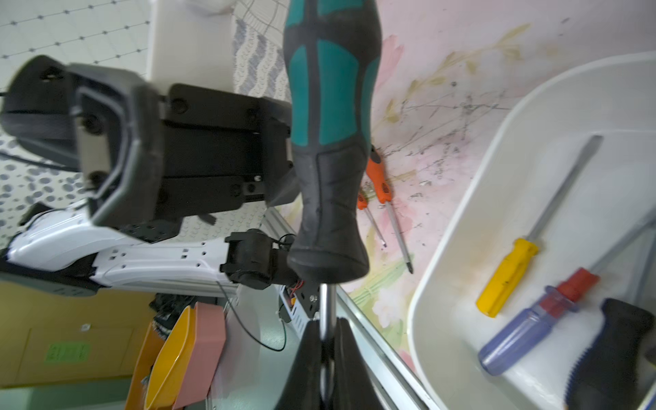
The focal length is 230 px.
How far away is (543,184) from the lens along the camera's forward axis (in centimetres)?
20.5

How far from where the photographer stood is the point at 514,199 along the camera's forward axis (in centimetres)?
21.4

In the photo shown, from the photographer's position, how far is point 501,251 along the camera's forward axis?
0.712 ft

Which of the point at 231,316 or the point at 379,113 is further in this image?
the point at 231,316

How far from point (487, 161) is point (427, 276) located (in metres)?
0.101

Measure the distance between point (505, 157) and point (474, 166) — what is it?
73 mm

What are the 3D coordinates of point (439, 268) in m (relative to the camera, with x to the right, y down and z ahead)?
(0.100, 0.055, 0.199)

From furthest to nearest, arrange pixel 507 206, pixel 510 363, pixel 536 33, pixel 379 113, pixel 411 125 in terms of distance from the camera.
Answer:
pixel 379 113
pixel 411 125
pixel 536 33
pixel 507 206
pixel 510 363

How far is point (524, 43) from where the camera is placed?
0.249m

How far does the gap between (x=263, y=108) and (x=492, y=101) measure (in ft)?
0.852

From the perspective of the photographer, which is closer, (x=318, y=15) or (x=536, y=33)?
(x=318, y=15)

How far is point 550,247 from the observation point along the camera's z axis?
191 mm

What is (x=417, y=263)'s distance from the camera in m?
0.283

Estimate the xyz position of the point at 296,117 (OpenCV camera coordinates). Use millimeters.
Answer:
(-9, -25, 73)

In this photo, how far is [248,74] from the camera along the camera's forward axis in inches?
24.06

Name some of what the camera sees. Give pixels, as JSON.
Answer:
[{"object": "green sticker", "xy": [65, 352]}, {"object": "carton", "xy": [106, 354]}]

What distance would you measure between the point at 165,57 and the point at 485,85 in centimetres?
31.9

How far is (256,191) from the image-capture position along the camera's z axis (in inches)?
6.47
